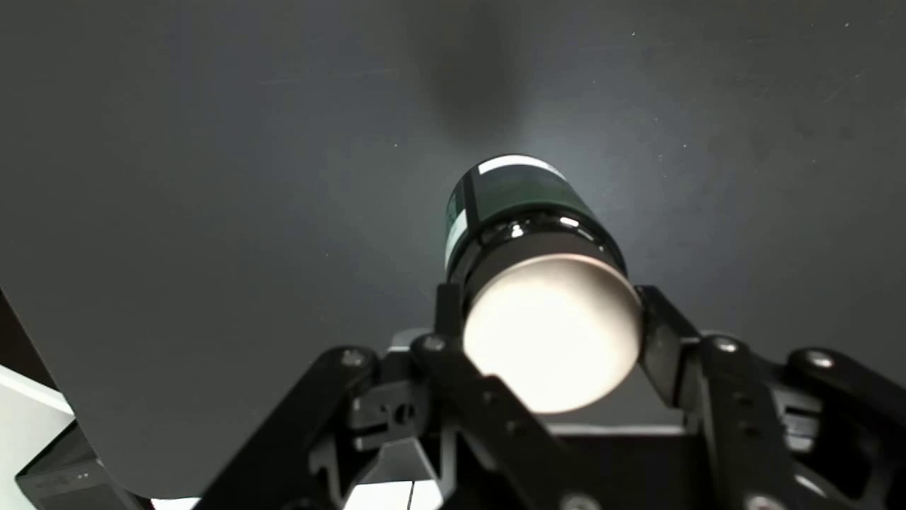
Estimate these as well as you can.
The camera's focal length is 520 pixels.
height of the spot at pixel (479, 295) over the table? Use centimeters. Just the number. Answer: 25.3
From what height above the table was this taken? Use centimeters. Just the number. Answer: 38.7
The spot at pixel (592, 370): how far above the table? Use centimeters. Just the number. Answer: 25.3
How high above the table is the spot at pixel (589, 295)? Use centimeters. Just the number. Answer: 25.1
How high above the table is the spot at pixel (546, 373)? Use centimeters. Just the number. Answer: 25.4
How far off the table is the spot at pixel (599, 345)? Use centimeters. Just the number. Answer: 25.2
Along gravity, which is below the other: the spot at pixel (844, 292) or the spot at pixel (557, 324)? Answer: spot at pixel (844, 292)
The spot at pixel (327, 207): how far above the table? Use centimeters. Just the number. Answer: 0.0
